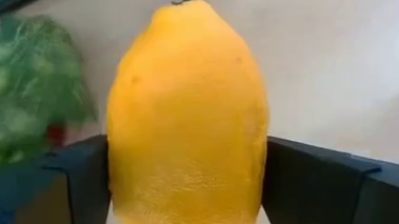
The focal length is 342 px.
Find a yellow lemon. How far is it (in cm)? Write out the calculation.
Pixel: (187, 132)
Edge pixels: (106, 135), (266, 135)
Apparent span = 266 − 106 = 160 px
Real span ≈ 4.3 cm
Depth = focal length × real span / apparent span = 342 × 4.3 / 160 = 9.2 cm
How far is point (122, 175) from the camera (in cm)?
9.2
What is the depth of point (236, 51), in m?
0.09
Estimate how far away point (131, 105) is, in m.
0.09
